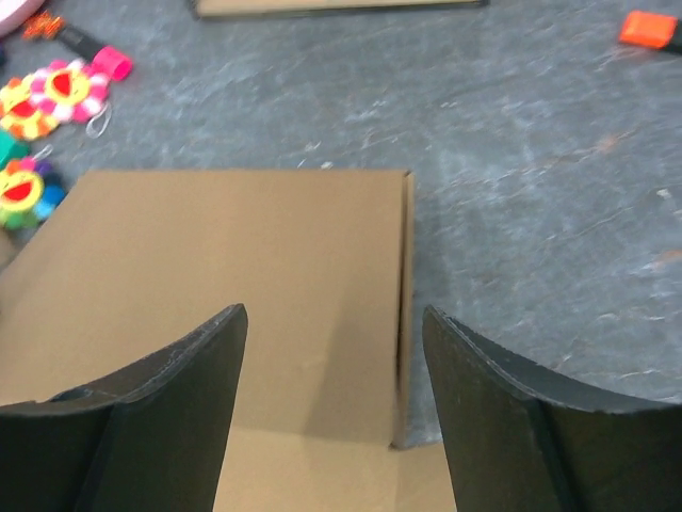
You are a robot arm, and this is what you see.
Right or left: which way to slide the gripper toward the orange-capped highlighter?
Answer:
right
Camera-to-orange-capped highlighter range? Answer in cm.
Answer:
34.2 centimeters
